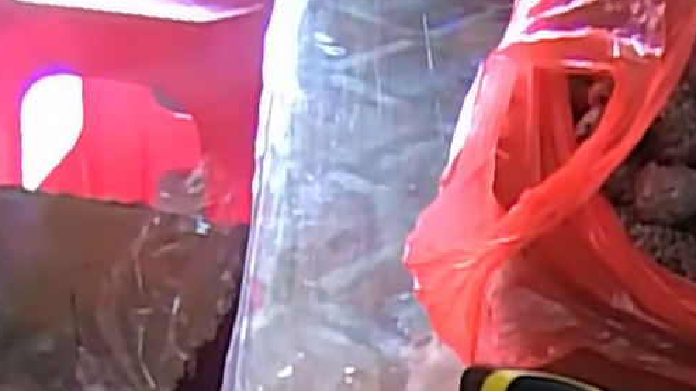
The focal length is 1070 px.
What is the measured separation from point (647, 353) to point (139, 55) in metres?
0.66

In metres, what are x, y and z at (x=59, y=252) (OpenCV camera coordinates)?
(-0.248, 0.050, 0.949)

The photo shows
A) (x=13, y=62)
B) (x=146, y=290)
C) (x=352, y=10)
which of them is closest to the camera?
(x=352, y=10)

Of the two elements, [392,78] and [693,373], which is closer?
[693,373]

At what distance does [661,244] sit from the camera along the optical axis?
1.293ft

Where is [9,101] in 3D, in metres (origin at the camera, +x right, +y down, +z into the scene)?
(-0.312, -0.085, 1.029)

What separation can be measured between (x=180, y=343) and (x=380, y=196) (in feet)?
1.31

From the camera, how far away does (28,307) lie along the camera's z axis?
96.3 cm

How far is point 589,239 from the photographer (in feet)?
1.35

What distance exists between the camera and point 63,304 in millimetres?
972

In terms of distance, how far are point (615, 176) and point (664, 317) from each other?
0.06 metres

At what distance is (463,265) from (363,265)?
8.9 centimetres

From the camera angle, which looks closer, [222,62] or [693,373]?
[693,373]

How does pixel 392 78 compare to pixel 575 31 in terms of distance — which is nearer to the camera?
pixel 575 31

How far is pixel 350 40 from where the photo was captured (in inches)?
27.63

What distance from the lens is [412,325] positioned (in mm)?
448

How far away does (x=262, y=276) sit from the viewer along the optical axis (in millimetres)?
474

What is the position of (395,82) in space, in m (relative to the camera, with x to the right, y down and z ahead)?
(0.030, -0.068, 0.656)

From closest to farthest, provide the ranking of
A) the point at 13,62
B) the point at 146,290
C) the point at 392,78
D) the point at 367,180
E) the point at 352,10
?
the point at 367,180 → the point at 392,78 → the point at 352,10 → the point at 146,290 → the point at 13,62

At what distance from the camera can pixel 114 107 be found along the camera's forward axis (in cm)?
135.2

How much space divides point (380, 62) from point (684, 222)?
0.31 metres

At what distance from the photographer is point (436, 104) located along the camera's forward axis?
626 mm

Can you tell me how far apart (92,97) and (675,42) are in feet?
3.48
